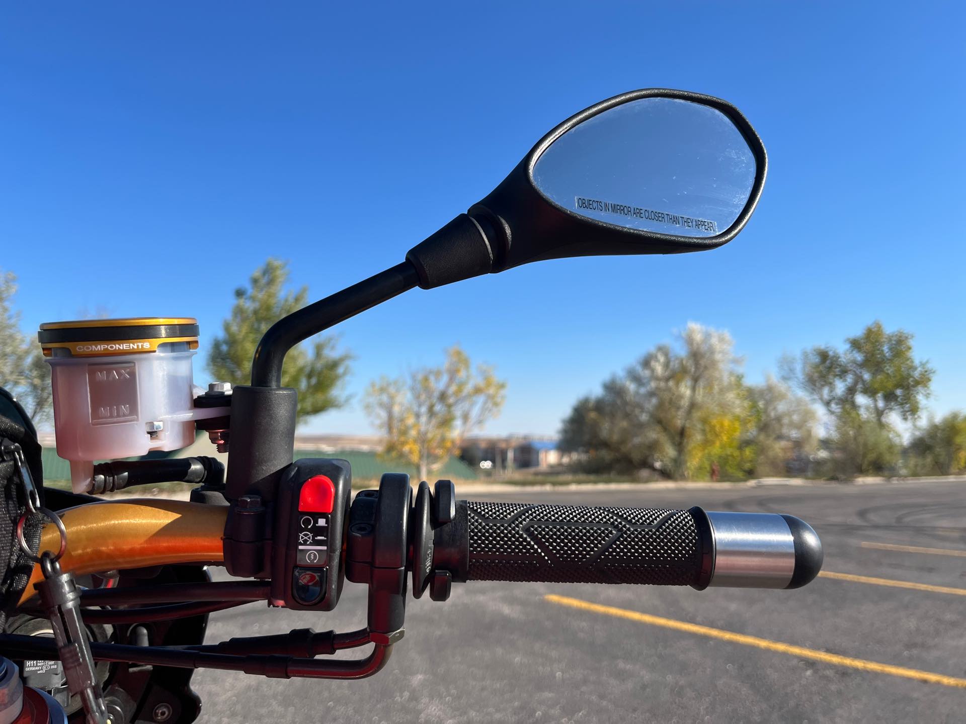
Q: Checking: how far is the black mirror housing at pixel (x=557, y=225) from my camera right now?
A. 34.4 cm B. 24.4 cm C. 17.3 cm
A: A. 34.4 cm
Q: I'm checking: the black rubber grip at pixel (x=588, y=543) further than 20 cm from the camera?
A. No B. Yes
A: B. Yes
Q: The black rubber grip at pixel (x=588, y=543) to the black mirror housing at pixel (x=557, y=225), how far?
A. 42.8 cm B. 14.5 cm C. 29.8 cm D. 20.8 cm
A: B. 14.5 cm
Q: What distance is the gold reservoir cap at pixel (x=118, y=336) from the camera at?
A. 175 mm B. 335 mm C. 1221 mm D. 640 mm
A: B. 335 mm
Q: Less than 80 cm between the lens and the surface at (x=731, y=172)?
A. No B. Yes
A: B. Yes
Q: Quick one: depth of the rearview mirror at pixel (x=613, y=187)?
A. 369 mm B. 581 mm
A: A. 369 mm
